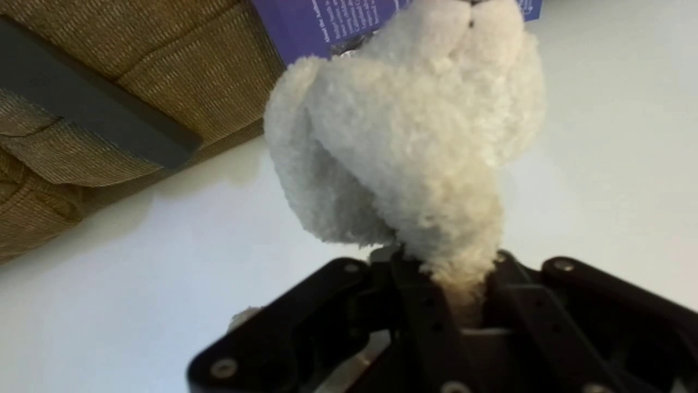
Point <370, 22> sits 331 millimeters from the camera.
The photo places point <542, 187> at a depth of 394 millimeters.
Between point <435, 25> and point <350, 199>, the one more in the foreground is point <435, 25>.
Between point <354, 149> and point <179, 263>, the one that lies farther from the camera is point <179, 263>.
The camera sees point <458, 100> at a depth of 112 millimeters.
distance from point <354, 149> to point <458, 100> is roughly 32 millimeters
